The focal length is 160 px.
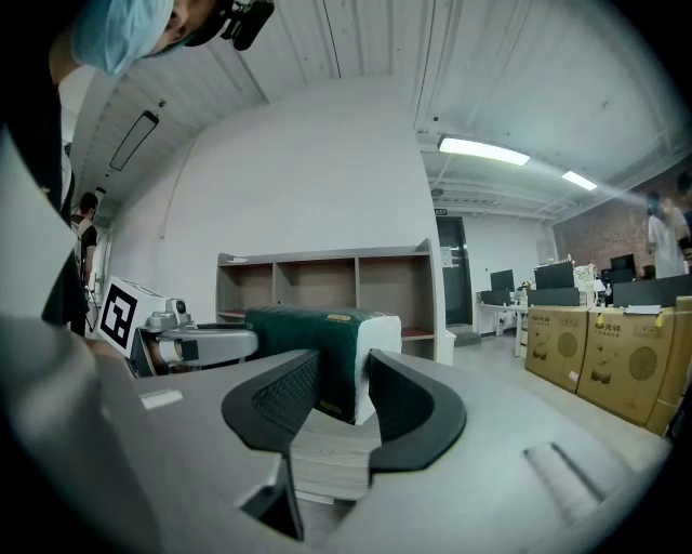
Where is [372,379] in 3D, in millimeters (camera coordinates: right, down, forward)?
(17, 74, 101)

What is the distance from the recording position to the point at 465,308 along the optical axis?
300.1cm

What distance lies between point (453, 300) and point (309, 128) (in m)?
3.679

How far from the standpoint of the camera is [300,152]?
759 millimetres

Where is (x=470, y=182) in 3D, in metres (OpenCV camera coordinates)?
(2.165, -1.588, 2.239)

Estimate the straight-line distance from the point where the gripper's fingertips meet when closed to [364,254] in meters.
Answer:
0.444

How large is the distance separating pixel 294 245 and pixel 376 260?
1.189ft

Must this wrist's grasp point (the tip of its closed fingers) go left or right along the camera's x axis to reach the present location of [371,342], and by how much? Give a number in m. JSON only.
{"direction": "right", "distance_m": 0.024}

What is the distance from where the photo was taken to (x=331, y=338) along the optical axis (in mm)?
109

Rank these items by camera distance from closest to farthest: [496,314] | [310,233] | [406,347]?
[406,347], [310,233], [496,314]

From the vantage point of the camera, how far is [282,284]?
624 mm

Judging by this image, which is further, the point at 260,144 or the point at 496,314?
the point at 496,314

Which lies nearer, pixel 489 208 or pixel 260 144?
pixel 260 144

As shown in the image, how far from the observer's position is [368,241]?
2.165ft

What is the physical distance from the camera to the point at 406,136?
0.712 m

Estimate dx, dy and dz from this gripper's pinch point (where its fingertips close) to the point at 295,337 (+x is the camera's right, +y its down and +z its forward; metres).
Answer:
(-0.034, -0.002, 0.014)

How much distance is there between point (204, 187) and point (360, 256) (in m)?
1.166

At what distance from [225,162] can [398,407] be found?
4.589 feet

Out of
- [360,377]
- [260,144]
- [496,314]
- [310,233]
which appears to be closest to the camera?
[360,377]

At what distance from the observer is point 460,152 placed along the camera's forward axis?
1.206 metres

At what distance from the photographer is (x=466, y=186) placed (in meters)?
2.405

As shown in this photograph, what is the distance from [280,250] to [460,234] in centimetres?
386.4

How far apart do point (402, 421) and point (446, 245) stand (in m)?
3.879

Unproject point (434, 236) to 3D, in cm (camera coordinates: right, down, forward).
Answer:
(36.7, -15.4, 63.5)

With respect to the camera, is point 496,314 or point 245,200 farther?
point 496,314

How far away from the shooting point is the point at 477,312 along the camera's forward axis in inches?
112.44

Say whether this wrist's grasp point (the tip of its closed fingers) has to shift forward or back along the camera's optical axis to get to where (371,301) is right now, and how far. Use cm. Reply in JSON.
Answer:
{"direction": "forward", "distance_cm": 52.4}
